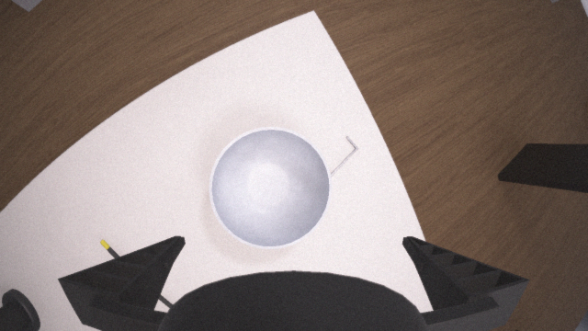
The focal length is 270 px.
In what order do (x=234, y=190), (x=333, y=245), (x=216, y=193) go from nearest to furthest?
(x=216, y=193), (x=234, y=190), (x=333, y=245)

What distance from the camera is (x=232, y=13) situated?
982mm

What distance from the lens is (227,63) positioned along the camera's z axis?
312 mm

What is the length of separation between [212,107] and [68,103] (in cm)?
106.0

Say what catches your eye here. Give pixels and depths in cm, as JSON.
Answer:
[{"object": "hex key", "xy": [347, 157], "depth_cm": 34.2}, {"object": "bowl", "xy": [270, 188], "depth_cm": 32.6}]

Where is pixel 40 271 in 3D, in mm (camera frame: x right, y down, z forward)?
(-397, 167, 272)

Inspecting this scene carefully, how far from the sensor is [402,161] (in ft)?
3.768

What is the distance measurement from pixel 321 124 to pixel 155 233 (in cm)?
25.1

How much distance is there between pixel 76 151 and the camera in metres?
0.281

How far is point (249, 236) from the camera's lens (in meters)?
0.288

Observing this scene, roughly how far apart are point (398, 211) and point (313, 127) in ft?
0.555

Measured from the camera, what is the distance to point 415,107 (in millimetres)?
1148

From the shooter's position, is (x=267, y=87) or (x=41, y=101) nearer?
(x=267, y=87)

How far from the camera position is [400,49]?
1.120 meters

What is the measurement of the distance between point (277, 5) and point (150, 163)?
98.2cm

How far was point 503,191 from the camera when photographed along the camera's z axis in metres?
1.297

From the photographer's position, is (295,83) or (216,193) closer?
(216,193)

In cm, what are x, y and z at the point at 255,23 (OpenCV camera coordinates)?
(-15.6, -57.9, 100.2)
